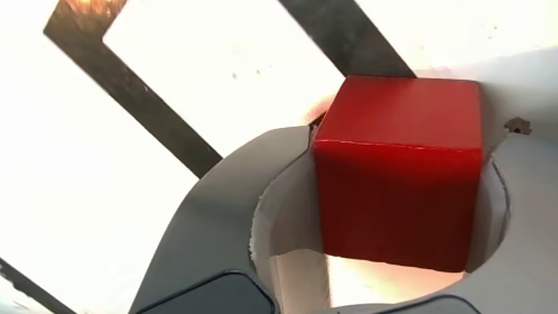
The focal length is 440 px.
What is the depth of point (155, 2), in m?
0.14
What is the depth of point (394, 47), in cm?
12.8
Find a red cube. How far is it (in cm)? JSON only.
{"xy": [400, 171], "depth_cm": 10.2}
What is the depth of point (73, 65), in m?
0.16
